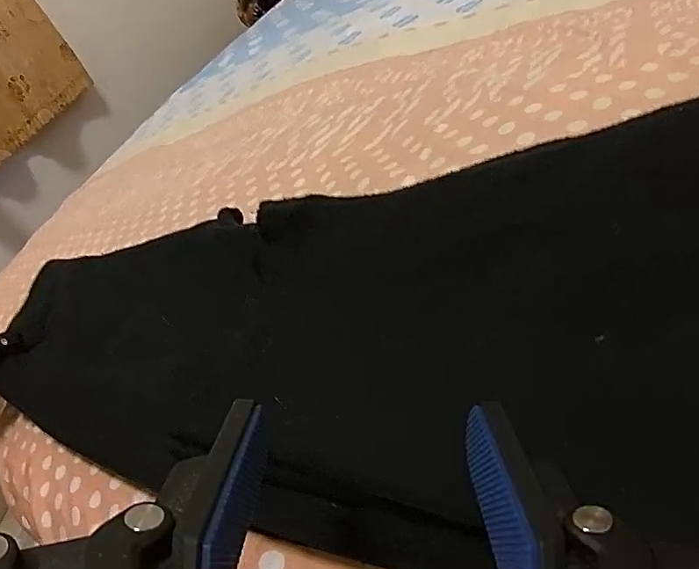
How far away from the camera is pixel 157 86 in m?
1.766

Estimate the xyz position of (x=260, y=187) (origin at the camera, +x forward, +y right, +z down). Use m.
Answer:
(0.380, -0.064, -0.069)

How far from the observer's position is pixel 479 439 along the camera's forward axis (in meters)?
0.108

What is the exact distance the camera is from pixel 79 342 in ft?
1.055

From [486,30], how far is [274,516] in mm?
383

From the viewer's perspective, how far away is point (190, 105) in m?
0.751

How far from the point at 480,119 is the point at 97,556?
255 mm

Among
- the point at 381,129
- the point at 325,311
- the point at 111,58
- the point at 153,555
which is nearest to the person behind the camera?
the point at 153,555

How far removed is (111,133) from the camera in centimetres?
163.7

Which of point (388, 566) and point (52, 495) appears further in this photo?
point (52, 495)

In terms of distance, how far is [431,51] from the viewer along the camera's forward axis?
412mm

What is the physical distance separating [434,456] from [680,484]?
6.8 cm

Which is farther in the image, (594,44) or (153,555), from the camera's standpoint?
(594,44)

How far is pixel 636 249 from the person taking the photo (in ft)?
0.465

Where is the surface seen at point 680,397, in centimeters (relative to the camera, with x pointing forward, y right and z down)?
(11.4, 8.2, 2.8)

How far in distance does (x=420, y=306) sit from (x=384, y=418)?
0.042 meters

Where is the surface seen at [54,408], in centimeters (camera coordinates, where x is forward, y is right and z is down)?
(28.7, -17.8, 7.5)

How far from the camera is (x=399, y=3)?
1.854 feet

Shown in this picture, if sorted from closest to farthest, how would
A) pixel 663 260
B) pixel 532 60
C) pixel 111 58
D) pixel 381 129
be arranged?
1. pixel 663 260
2. pixel 532 60
3. pixel 381 129
4. pixel 111 58

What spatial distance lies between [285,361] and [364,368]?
3.8 centimetres

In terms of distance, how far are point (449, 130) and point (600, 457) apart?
201 millimetres

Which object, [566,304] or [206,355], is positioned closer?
[566,304]

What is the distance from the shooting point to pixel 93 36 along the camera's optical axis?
5.069 ft
